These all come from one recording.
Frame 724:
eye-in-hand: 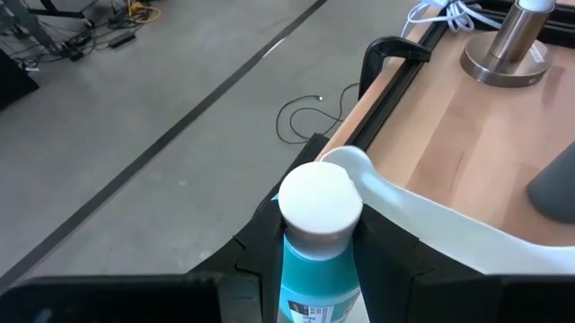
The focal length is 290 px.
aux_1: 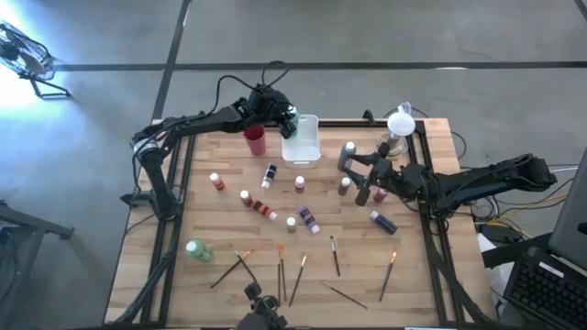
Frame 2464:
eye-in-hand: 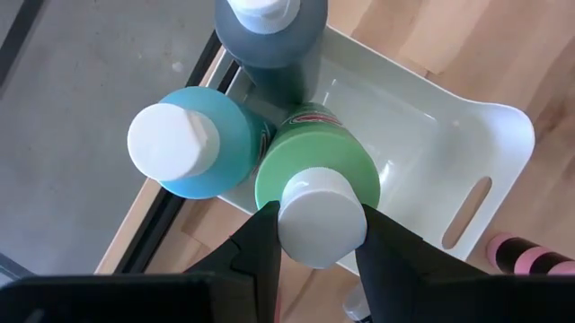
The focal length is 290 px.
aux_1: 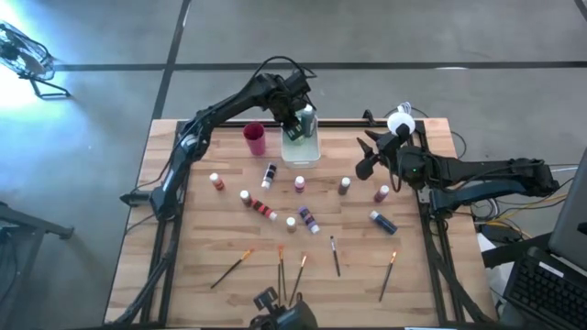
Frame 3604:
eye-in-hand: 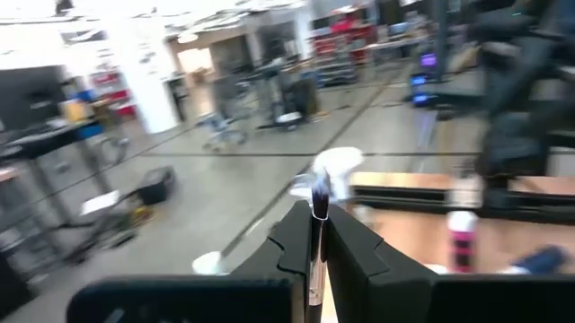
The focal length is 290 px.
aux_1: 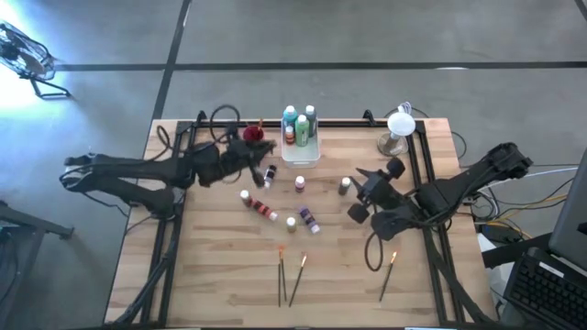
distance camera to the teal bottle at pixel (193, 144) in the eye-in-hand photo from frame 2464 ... 0.10 m.
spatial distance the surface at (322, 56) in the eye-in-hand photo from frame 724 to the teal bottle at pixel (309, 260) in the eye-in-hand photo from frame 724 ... 1.86 m.
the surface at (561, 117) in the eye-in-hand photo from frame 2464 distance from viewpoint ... 0.25 m.
